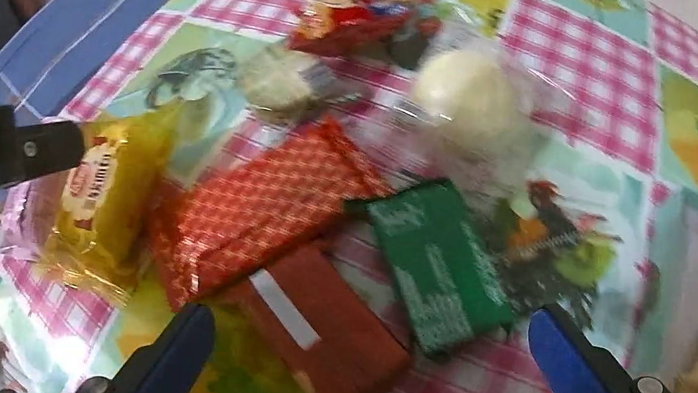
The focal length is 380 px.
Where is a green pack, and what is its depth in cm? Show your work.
Pixel: (447, 283)
Edge pixels: (393, 280), (480, 241)
Size in the image = √((480 − 393)² + (280 − 241)²) = 95 px
Real size ≈ 4.0 cm
Distance = focal length × real size / size in the image = 380 × 4.0 / 95 = 16.0 cm
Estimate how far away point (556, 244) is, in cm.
17.8
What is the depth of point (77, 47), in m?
0.28
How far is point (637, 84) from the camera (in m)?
0.22
